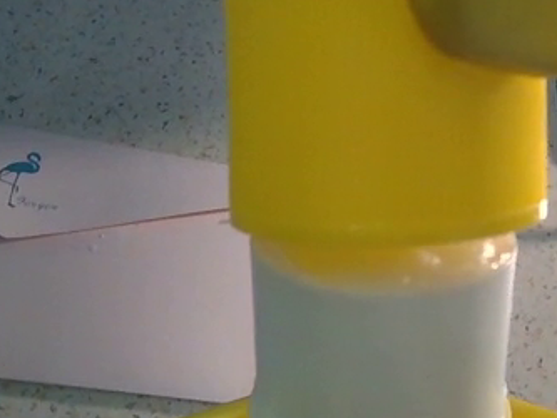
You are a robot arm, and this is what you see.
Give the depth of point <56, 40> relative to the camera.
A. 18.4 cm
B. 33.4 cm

B

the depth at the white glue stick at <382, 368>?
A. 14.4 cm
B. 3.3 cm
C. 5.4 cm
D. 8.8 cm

C

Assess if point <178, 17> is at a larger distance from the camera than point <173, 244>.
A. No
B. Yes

B

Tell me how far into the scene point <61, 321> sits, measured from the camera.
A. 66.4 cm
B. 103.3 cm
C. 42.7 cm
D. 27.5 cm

D

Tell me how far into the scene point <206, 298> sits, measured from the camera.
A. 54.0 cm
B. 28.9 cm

B

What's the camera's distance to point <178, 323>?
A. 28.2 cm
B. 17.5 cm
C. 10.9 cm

A

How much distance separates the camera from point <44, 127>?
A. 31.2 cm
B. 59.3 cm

A

